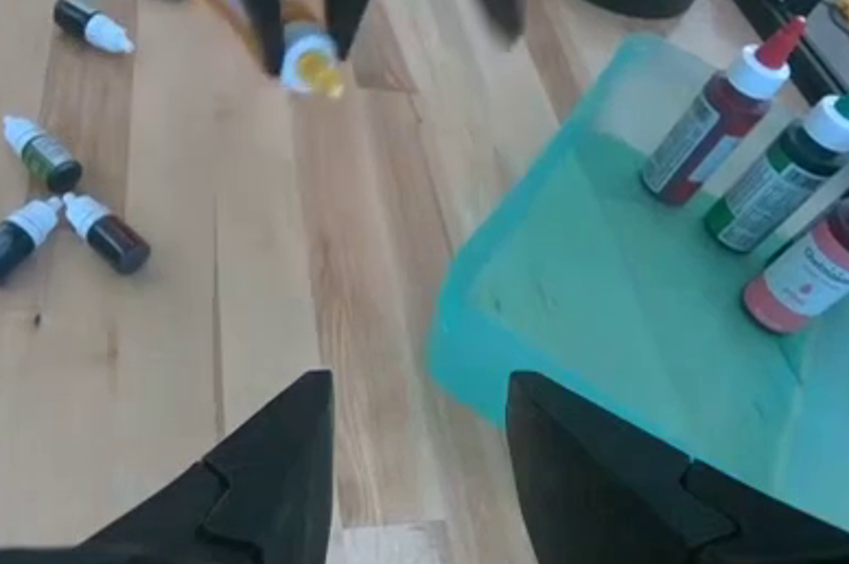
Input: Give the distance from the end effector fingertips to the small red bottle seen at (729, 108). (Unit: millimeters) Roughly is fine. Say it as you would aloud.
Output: three hundred forty-three millimetres
